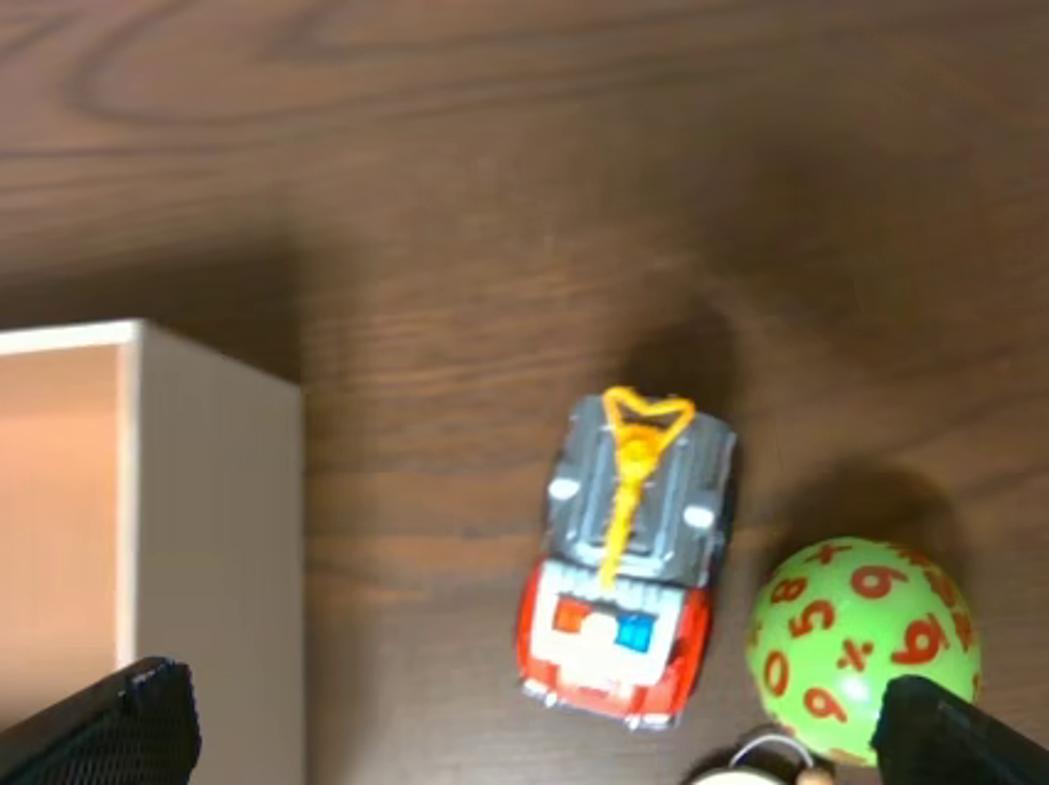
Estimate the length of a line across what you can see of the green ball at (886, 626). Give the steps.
Actual span ≈ 6.3 cm
Endpoints: (764, 702), (954, 585)
Apparent span = √((954 - 764)² + (702 - 585)²) = 223 px
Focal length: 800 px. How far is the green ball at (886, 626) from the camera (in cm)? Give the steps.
Distance = focal length × actual span / apparent span = 800 × 6.3 / 223 = 22.6 cm
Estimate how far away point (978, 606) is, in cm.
26.6
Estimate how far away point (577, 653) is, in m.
0.223
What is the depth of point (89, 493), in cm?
33.7
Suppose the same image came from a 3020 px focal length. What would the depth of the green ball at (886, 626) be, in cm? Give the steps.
Distance = focal length × actual span / apparent span = 3020 × 6.3 / 223 = 85.3 cm
